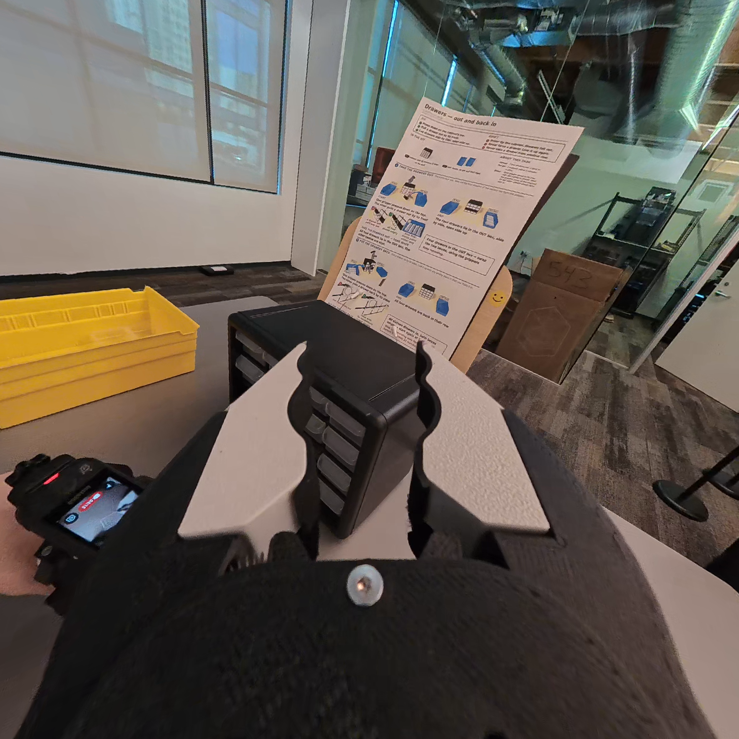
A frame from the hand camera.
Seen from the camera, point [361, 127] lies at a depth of 3.79 m.
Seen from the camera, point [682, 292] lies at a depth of 4.59 m.
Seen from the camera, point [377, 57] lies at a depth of 3.49 m.
